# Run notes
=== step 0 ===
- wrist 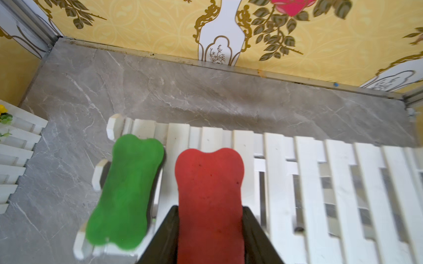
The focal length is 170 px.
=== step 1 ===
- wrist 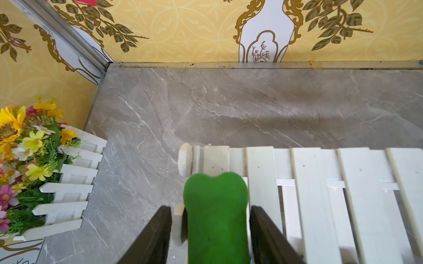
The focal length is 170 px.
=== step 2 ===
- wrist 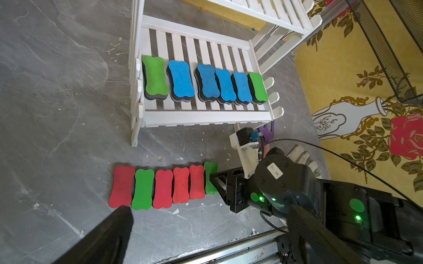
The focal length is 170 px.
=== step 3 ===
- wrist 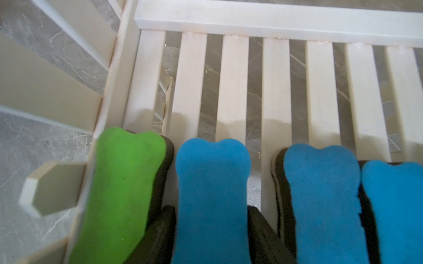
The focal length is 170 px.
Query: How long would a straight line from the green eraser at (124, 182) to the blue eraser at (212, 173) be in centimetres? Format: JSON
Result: {"estimate_cm": 4.6}
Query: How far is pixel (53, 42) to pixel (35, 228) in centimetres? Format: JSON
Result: {"estimate_cm": 26.9}
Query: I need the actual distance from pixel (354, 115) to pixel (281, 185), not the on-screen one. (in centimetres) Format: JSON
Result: {"estimate_cm": 7.7}
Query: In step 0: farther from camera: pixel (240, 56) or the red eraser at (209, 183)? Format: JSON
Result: {"estimate": "pixel (240, 56)"}
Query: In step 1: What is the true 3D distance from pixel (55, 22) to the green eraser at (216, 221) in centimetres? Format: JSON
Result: {"estimate_cm": 58.6}
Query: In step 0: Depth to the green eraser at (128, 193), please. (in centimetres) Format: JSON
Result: {"estimate_cm": 12.0}
